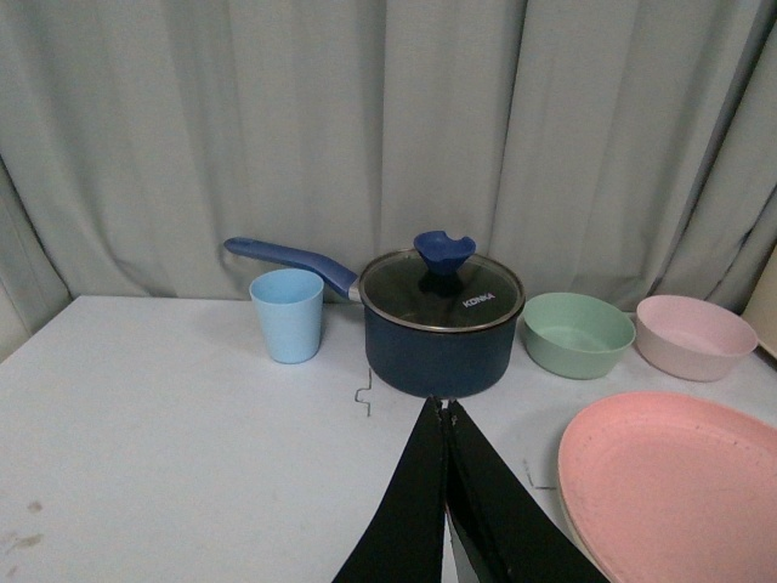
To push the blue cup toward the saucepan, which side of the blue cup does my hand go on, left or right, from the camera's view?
left
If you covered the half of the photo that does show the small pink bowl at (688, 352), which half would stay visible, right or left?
left
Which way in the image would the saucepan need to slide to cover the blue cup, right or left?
left
